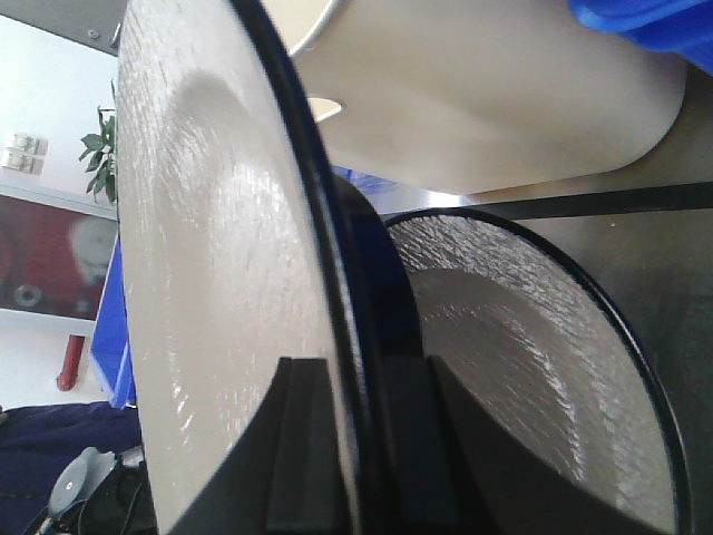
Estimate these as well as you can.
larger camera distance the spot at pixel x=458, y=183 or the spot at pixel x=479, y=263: spot at pixel x=458, y=183
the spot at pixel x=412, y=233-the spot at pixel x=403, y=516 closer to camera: spot at pixel x=403, y=516
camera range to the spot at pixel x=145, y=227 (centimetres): 23
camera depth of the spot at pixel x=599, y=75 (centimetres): 26
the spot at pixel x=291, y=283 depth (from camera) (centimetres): 15
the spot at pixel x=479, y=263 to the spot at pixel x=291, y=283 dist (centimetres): 12
